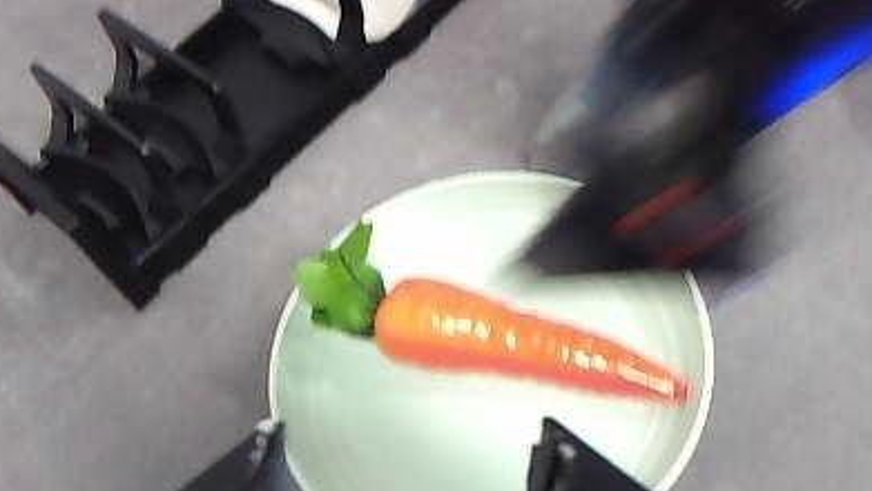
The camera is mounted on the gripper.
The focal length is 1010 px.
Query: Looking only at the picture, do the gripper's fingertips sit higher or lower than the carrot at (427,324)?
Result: lower
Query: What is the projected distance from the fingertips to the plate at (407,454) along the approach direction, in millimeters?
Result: around 290 millimeters
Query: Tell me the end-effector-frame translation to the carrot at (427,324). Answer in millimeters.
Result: right 7 millimeters / down 124 millimeters / forward 310 millimeters
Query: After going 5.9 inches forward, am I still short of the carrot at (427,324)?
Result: yes
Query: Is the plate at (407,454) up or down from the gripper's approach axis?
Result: down
